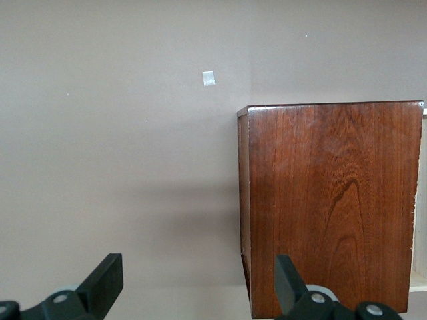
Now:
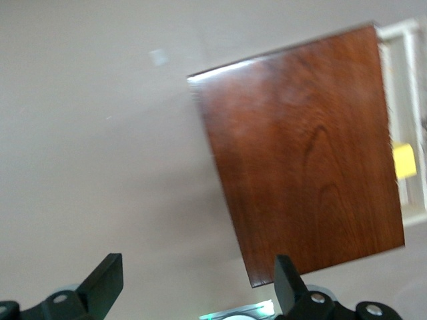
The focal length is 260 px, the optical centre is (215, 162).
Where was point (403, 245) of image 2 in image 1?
[405, 309]
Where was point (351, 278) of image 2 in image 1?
out of view
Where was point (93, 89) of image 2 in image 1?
[140, 92]
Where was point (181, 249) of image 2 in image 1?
[180, 263]
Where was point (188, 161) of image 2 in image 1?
[210, 179]
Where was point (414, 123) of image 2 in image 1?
out of view
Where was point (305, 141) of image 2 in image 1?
[336, 190]
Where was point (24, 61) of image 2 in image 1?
[85, 51]
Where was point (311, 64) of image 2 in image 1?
[358, 122]
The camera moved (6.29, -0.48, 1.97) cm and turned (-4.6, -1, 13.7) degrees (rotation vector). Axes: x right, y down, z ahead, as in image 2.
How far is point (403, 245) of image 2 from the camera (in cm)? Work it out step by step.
Same point in image 1: (405, 309)
Lens distortion: small
With the camera's turn undone = (405, 309) rotated by (4.6, 1, -13.7) degrees = (432, 237)
Disparity in x = 432 - 403 = 29 px
Pixels from centre = 432 - 215 = 217 px
Depth = (focal length * move right - pixels from centre * move ahead) / disparity = (260 * 6.29 - 217 * 1.97) / 29 = (1635.4 - 427.49) / 29 = 1207.91 / 29 = 41.7 cm
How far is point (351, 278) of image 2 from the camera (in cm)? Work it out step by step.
Same point in image 1: out of view, so can't triangulate
Depth ~ 66.2 cm
